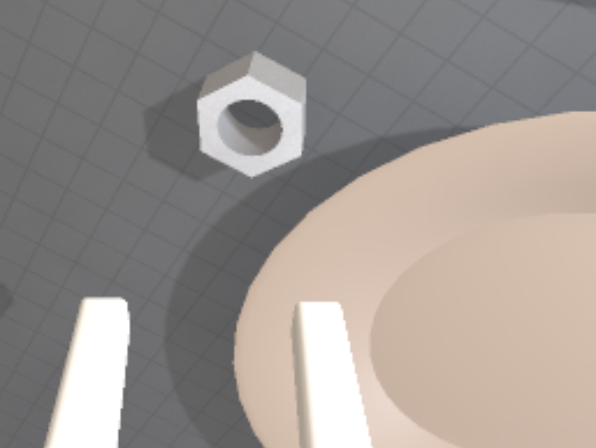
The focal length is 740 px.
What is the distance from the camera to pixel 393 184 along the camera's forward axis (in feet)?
0.598

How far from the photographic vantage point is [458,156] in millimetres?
176

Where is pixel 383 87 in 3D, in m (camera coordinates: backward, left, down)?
(-0.187, -0.021, -0.034)

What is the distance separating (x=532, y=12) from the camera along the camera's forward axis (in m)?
0.172

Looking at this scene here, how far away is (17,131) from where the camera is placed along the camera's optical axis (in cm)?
20.4

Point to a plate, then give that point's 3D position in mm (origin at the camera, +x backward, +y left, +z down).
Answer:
[564, 340], at (-229, -77, 33)

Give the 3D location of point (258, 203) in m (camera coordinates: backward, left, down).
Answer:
(-0.213, 0.012, -0.006)

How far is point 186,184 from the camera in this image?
0.211 metres

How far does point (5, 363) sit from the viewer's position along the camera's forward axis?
27.0 centimetres

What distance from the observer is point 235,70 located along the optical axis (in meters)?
0.179

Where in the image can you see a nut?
(246, 140)

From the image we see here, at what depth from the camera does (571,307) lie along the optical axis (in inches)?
8.70
